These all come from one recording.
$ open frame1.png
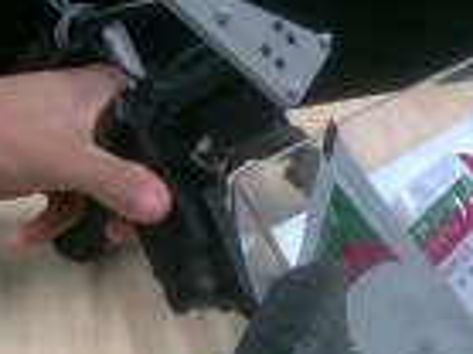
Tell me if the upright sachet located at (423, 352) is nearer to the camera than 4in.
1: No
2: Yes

1

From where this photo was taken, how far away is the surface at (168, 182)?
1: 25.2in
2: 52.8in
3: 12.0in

3

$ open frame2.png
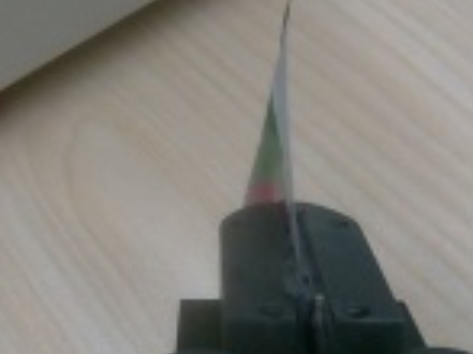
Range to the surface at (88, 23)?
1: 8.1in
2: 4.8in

1

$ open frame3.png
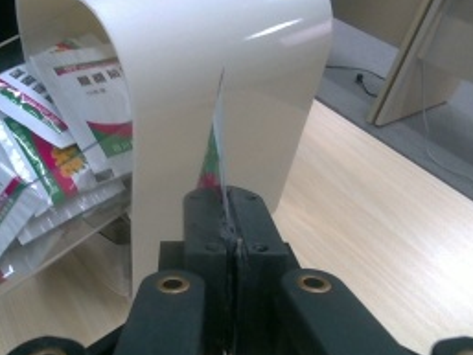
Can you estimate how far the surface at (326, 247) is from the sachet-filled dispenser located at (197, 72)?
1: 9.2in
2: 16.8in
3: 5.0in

1

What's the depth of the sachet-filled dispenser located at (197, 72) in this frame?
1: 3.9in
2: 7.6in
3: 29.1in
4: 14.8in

2

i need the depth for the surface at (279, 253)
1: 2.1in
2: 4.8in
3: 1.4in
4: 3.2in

4

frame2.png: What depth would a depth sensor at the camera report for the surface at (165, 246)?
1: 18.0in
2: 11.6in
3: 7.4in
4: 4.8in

3

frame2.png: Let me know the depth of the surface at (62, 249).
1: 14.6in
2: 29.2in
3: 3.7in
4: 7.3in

4

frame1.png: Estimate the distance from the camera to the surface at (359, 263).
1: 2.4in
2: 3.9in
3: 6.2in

3

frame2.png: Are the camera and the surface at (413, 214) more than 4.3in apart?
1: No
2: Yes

2

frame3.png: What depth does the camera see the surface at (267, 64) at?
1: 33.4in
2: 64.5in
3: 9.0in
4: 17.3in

3

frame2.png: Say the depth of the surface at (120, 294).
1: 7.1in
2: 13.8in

1

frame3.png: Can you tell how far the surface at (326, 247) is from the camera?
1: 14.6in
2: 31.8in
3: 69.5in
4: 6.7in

1

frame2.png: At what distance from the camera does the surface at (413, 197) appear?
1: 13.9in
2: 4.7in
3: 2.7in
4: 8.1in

4

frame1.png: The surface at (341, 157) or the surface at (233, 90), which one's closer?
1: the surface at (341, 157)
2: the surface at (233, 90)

1

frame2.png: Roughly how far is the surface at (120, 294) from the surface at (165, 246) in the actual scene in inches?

0.7in.

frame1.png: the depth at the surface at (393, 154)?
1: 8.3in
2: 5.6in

1

